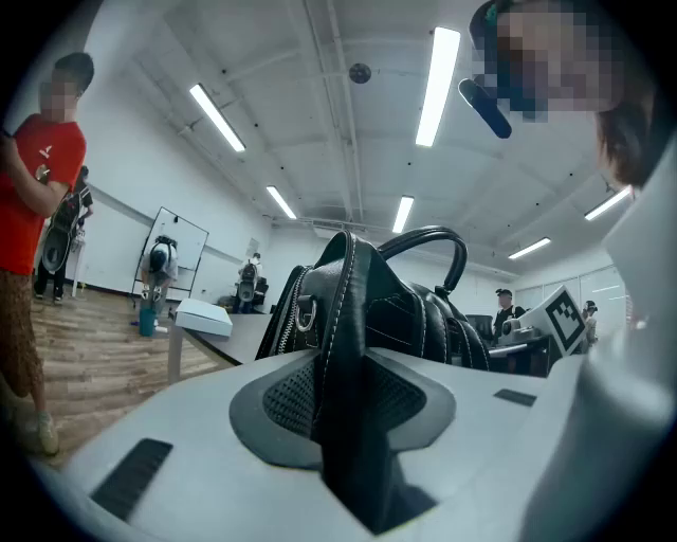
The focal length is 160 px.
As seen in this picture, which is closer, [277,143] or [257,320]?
[257,320]

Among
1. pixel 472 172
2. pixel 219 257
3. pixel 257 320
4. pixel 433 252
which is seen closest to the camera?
pixel 257 320

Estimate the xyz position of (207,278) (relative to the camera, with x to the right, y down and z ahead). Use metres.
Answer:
(-3.345, 0.224, 3.365)

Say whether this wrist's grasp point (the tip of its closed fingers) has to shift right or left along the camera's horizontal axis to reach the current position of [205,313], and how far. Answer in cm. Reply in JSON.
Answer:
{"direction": "left", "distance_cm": 64.3}

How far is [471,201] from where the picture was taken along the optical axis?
2.886 metres

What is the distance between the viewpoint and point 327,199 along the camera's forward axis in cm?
412.2

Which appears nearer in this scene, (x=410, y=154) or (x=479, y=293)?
(x=410, y=154)

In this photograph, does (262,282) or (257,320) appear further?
(262,282)

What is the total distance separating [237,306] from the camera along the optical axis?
3.324 meters

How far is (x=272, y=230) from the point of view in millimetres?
5480

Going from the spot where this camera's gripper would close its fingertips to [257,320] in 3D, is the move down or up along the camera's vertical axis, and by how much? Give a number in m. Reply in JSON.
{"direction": "down", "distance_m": 0.356}

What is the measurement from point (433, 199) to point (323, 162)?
8.507 ft

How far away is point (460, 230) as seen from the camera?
12.820 ft

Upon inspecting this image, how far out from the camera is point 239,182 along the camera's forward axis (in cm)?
334.4

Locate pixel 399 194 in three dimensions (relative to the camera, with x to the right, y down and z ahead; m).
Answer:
(1.376, -1.768, 3.387)

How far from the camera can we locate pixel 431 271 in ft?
14.129

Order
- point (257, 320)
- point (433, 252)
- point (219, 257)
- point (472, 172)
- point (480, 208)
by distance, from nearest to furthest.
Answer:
point (257, 320) → point (472, 172) → point (480, 208) → point (219, 257) → point (433, 252)

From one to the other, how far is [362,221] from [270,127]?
3.363 meters

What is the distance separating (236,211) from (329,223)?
2.644 meters

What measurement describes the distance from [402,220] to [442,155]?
144.2cm

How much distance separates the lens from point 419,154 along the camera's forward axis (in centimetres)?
226.9

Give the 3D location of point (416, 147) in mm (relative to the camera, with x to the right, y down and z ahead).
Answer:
(1292, -2083, 2169)

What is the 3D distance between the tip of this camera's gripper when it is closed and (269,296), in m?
5.341

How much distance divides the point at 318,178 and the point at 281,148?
1052mm

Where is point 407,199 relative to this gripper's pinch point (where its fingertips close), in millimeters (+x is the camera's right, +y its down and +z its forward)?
(1106, -1218, 2282)

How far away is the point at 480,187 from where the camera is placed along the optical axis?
2453 mm

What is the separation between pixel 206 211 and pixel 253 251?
1.995 m
